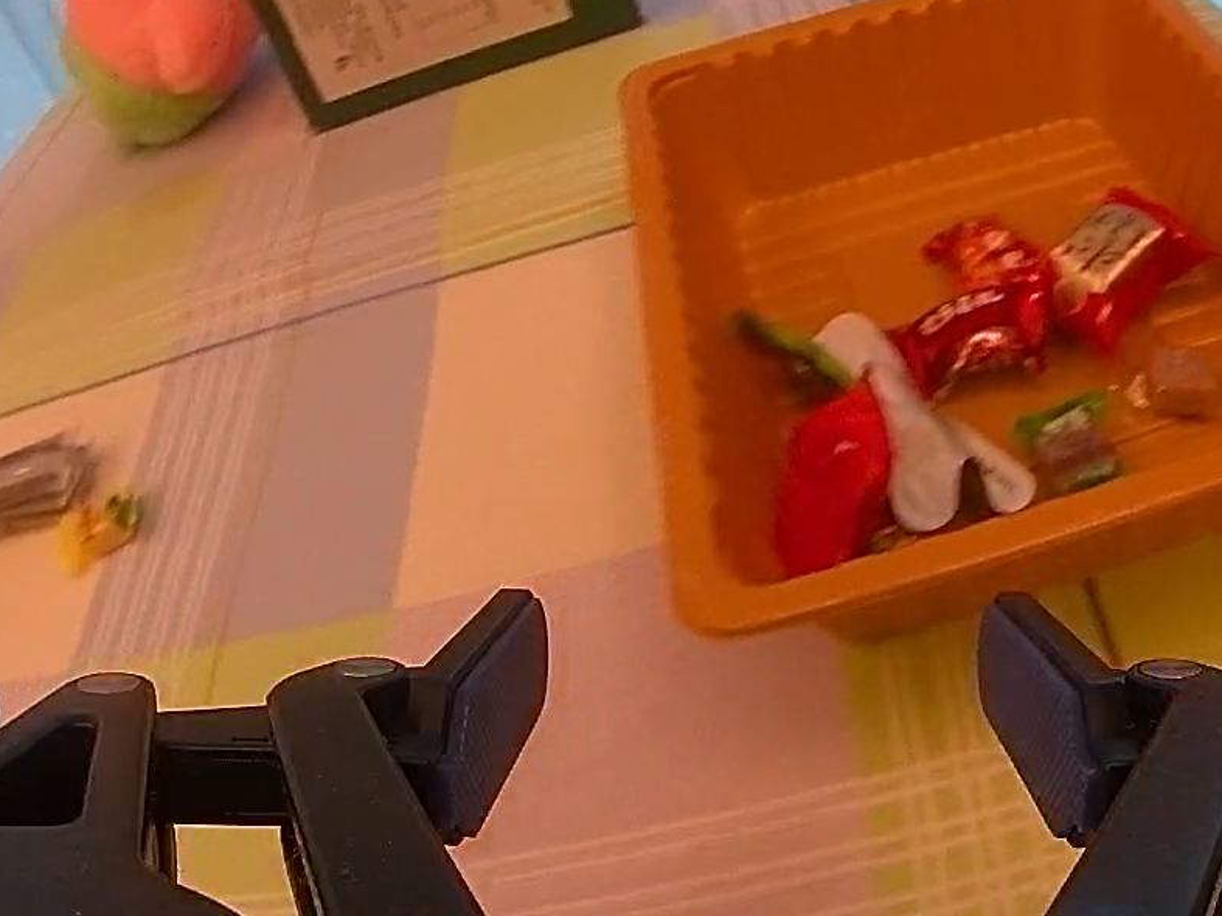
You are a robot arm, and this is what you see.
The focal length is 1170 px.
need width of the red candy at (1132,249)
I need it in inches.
Approximately 1.4in
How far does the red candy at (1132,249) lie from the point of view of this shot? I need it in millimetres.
Approximately 363mm
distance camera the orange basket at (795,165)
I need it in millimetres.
Approximately 471mm
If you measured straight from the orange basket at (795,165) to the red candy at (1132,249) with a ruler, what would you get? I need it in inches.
Approximately 6.1in
